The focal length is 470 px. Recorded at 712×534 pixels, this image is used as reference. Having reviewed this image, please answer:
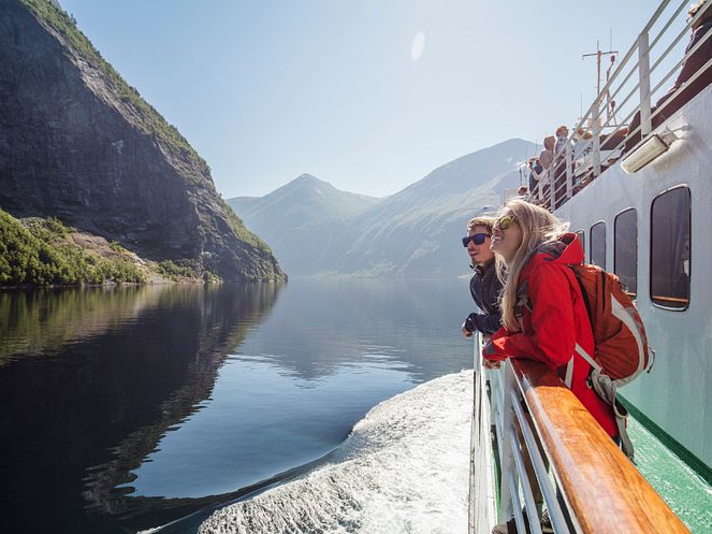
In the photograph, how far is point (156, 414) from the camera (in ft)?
45.8

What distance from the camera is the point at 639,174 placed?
589 centimetres

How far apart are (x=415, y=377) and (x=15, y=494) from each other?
1526cm

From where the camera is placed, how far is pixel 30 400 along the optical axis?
14.6 m

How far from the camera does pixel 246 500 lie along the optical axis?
27.5 feet

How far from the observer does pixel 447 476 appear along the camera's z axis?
25.4ft

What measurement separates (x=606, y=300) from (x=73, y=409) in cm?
1570

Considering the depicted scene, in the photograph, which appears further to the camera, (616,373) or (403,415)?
(403,415)

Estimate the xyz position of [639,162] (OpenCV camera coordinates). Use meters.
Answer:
(3.23, -1.18, 5.27)

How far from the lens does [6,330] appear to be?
1075 inches

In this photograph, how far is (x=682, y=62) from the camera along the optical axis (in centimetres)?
482

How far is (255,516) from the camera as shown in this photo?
23.9ft

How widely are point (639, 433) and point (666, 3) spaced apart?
4.70 metres

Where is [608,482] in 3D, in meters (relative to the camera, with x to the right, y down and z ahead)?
(0.56, 0.48, 1.03)

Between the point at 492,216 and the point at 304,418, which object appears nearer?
the point at 492,216

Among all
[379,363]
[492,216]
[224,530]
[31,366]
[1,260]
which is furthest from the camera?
[1,260]

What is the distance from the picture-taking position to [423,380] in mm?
20287

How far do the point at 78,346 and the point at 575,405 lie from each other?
27.2 m

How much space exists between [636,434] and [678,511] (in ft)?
6.05

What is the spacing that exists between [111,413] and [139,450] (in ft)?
10.6

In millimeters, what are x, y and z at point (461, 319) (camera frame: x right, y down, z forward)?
(11125, 5559, 49093)

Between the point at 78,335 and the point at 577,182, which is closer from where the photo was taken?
the point at 577,182

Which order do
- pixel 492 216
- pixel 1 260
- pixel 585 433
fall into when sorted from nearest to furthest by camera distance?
pixel 585 433
pixel 492 216
pixel 1 260
